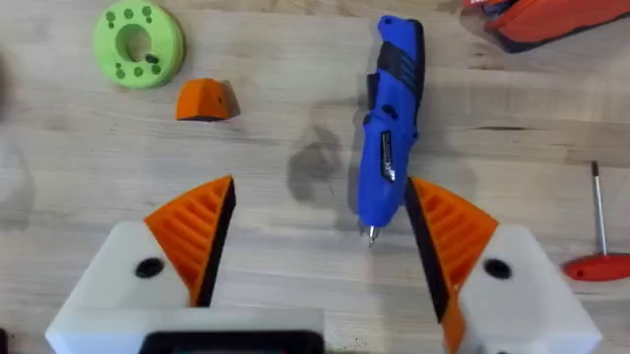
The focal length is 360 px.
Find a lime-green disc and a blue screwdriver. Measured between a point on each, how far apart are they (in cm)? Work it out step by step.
Lime-green disc: pixel (138, 44), depth ≈ 38.0 cm
Blue screwdriver: pixel (391, 128), depth ≈ 33.8 cm
Offset in the image plane ≈ 27.5 cm
Depth offset = 38.0 − 33.8 = 4.2 cm
Total distance = √(offset in the image plane² + depth offset²) = √(27.5² + 4.2²) = 27.8 cm
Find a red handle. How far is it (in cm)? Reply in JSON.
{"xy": [602, 267], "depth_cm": 37.1}
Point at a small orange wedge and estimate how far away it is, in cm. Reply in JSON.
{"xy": [205, 100], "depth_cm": 31.8}
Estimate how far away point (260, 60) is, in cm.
37.8
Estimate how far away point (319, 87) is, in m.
0.38
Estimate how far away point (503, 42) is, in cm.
36.0
